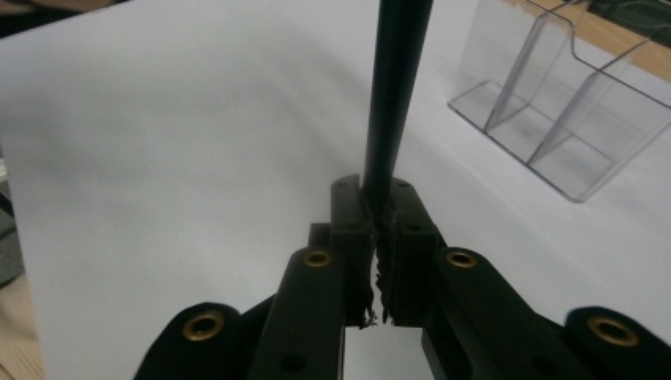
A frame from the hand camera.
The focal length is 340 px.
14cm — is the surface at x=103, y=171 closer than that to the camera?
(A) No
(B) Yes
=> (A) No
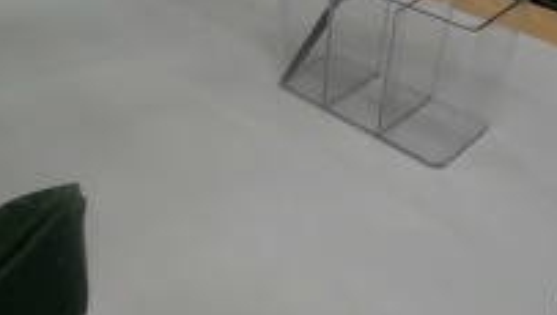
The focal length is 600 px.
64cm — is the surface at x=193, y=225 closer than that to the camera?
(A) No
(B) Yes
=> (B) Yes
